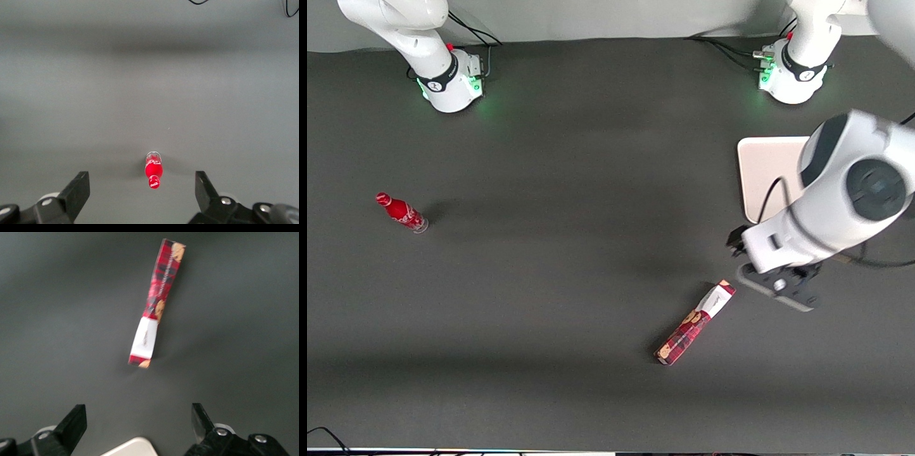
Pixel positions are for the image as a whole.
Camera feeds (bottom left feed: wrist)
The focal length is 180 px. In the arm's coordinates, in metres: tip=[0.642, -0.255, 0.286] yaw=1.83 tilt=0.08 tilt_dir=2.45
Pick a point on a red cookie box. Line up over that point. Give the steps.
Red cookie box: pixel (158, 303)
Spot straight below the gripper: (137, 358)
Gap right in the picture ≈ 0.046 m
Gap up in the picture ≈ 0.116 m
Picture right, in the arm's axes = (cos(yaw), sin(yaw)) = (cos(1.83), sin(1.83)) = (-0.256, 0.967)
Picture up, in the arm's axes = (-sin(yaw), cos(yaw)) = (-0.967, -0.256)
Move = gap right × picture right + gap up × picture up = 0.046 × (-0.256, 0.967) + 0.116 × (-0.967, -0.256) = (-0.124, 0.015) m
New position = tip + move = (0.642, -0.255) + (-0.124, 0.015) = (0.518, -0.240) m
Distance to move = √((-0.124)² + 0.015²) = 0.125 m
Lined up before moving (within 0.02 m)? 0.125 ≥ 0.02, so no
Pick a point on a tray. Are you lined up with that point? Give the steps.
Tray: pixel (131, 447)
Spot straight below the gripper: (137, 358)
Gap right in the picture ≈ -0.024 m
Gap up in the picture ≈ -0.246 m
Picture right, in the arm's axes = (cos(yaw), sin(yaw)) = (cos(1.83), sin(1.83)) = (-0.256, 0.967)
Picture up, in the arm's axes = (-sin(yaw), cos(yaw)) = (-0.967, -0.256)
Move = gap right × picture right + gap up × picture up = -0.024 × (-0.256, 0.967) + (-0.246) × (-0.967, -0.256) = (0.244, 0.040) m
New position = tip + move = (0.642, -0.255) + (0.244, 0.040) = (0.886, -0.215) m
Distance to move = √(0.244² + 0.040²) = 0.247 m
Lined up (within 0.02 m)? 0.247 ≥ 0.02, so no
